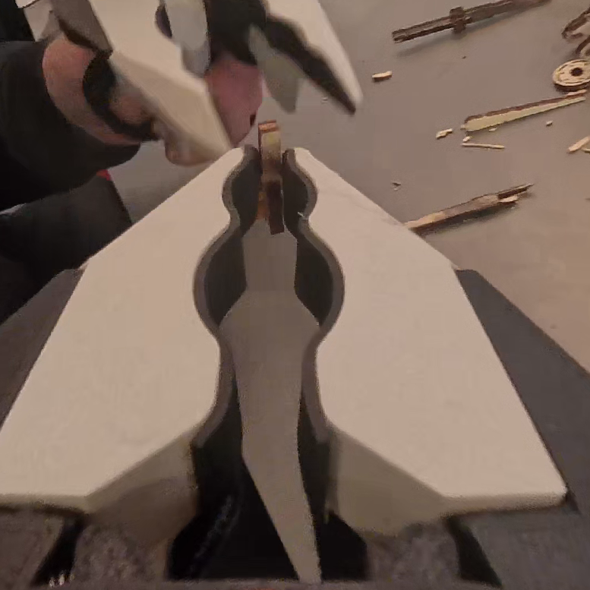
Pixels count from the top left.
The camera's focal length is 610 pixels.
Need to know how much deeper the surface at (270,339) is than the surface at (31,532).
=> 20 cm
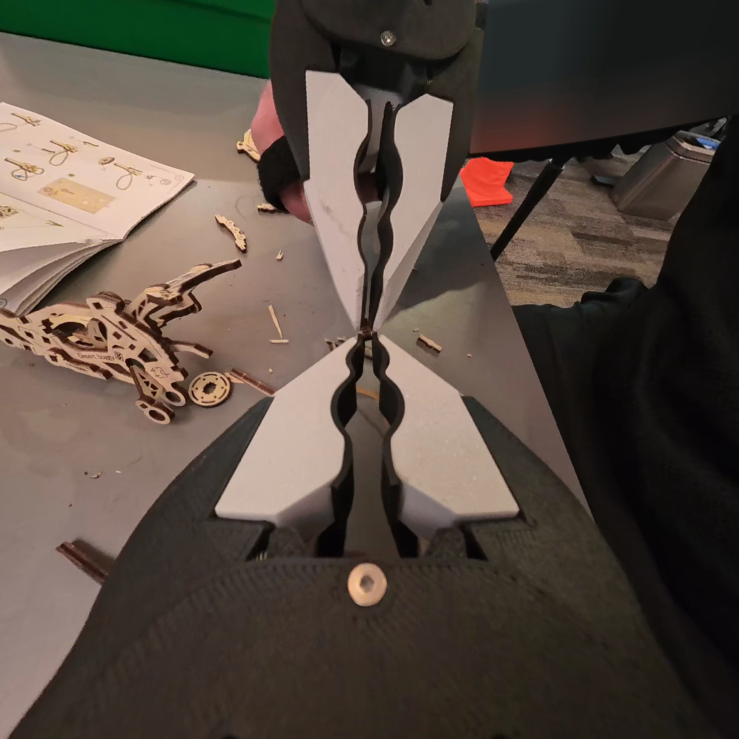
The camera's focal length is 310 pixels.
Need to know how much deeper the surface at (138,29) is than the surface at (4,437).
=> 17 cm
